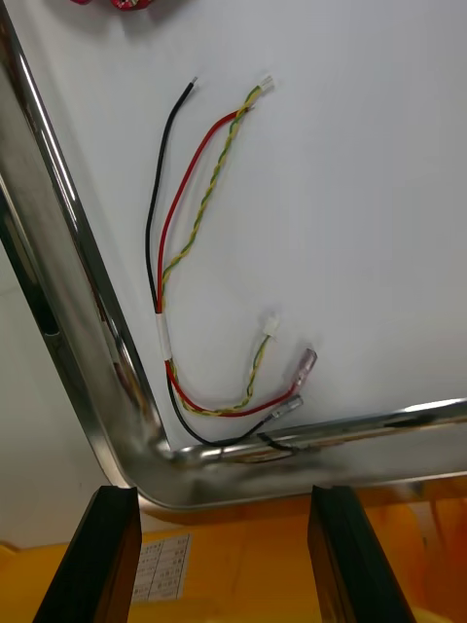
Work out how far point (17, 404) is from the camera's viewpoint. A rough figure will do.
22 cm
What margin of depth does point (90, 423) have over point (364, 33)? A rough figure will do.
4 cm
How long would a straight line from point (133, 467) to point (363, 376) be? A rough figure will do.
12 cm
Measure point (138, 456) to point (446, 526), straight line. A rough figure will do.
15 cm
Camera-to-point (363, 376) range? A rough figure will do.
18 cm
